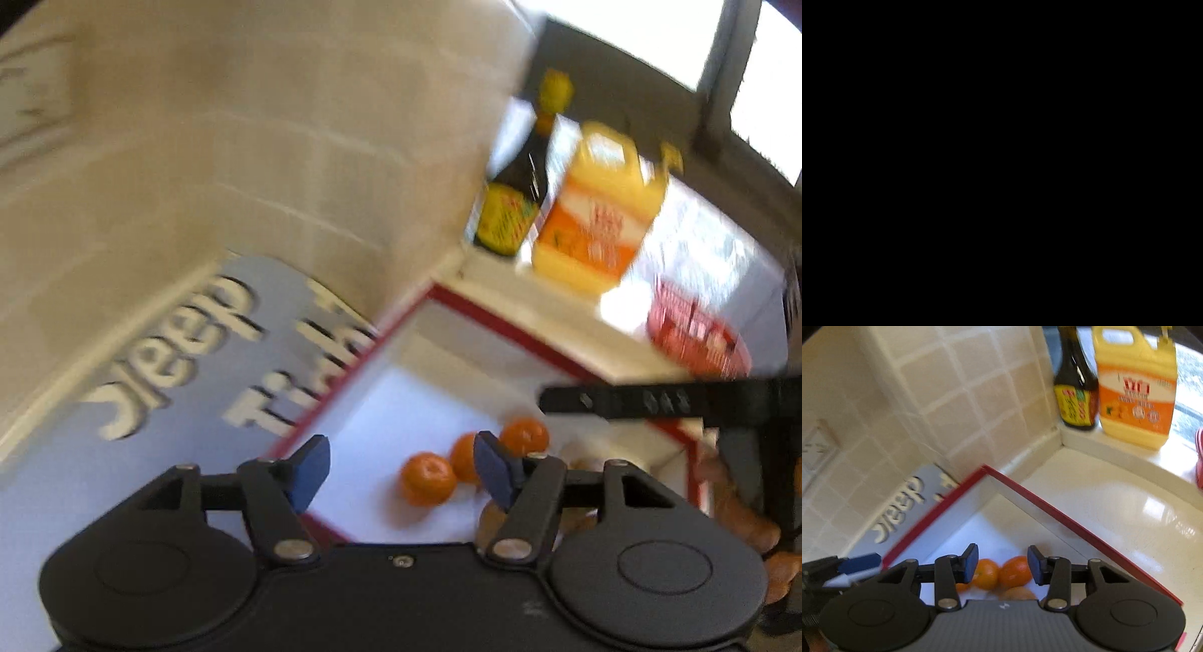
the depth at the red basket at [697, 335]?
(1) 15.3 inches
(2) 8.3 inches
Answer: 1
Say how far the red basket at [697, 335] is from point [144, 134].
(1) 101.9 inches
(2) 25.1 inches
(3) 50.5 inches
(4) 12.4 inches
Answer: 2
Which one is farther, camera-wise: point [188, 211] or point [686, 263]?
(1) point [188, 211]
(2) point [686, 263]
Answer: 2
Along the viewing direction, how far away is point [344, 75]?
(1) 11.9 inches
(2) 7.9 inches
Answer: 2
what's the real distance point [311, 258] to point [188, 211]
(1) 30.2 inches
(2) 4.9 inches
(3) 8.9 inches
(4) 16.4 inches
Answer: 2
